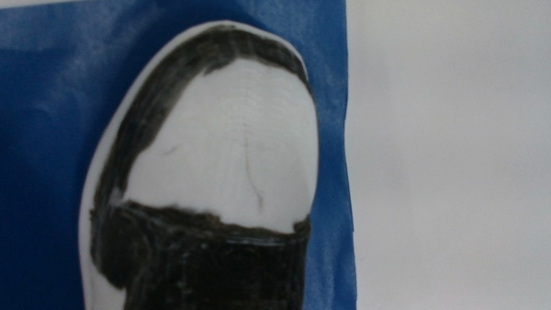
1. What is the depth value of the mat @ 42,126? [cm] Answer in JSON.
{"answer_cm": 9.8}
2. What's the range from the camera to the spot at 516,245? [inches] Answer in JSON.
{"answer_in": 6.1}
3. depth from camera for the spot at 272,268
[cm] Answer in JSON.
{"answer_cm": 10.1}
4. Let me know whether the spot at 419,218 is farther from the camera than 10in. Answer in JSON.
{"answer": false}
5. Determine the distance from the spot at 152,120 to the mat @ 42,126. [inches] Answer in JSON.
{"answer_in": 1.0}
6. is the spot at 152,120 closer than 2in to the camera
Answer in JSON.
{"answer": false}
